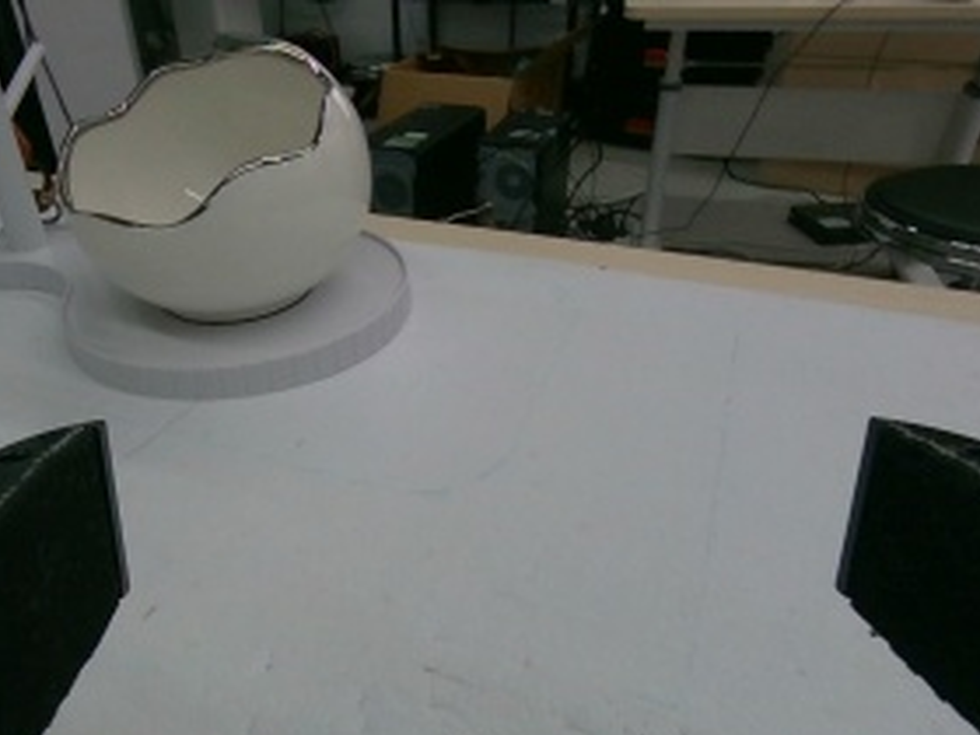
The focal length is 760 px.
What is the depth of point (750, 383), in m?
0.307
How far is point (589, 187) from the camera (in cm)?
229.6
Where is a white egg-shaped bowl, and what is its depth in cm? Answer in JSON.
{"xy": [243, 232], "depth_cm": 29.1}
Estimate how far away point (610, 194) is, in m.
2.215
